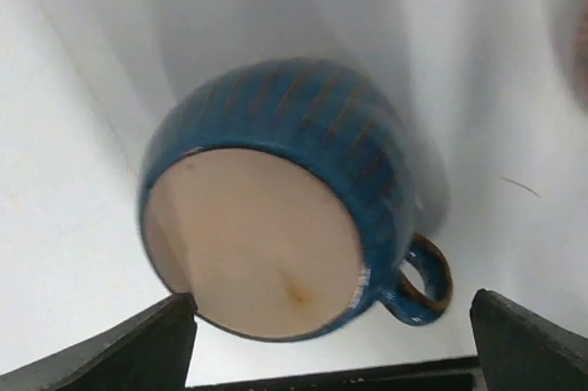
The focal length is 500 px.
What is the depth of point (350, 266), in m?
0.130
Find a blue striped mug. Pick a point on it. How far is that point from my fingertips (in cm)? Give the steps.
Where the fingertips would meet: at (332, 302), depth ≈ 14.9 cm
Blue striped mug: at (278, 198), depth ≈ 12.4 cm
Forward = object depth - fingertip depth = 12.4 - 14.9 = -2.5 cm
Right of the fingertips ≈ -1.3 cm
Down from the fingertips ≈ -2.9 cm
Distance = √(forward² + right² + down²) = √((-2.5)² + (-1.3)² + (-2.9)²) = 4.0 cm
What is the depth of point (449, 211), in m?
0.186
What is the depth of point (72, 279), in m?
0.245
